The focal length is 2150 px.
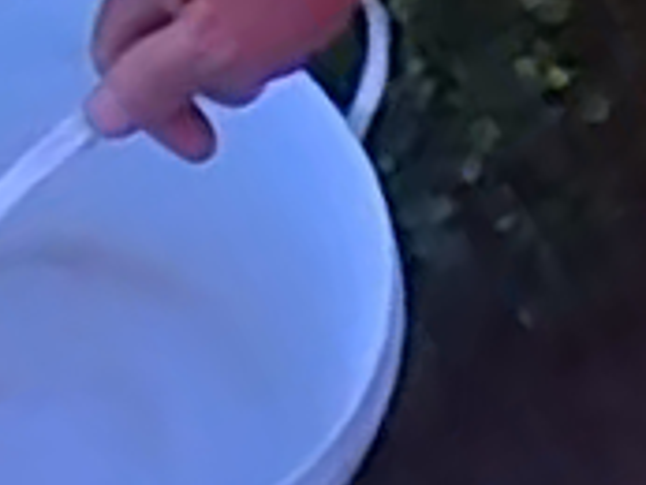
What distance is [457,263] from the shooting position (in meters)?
1.312

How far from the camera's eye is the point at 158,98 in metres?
0.698

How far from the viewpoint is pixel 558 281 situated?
4.397 feet

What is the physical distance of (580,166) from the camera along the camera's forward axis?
1341 mm

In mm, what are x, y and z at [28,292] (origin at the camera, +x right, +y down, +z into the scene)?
(-136, 23, 1004)

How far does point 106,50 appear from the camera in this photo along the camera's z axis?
2.361 feet

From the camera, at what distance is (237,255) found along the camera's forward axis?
3.109 feet

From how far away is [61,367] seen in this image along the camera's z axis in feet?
3.229

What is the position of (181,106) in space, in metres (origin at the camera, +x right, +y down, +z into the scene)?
(-0.046, -0.044, 0.706)

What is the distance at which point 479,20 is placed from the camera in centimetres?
134.4

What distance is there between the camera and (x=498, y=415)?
1458 mm

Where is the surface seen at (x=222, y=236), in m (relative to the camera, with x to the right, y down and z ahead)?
(-0.044, -0.002, 0.956)
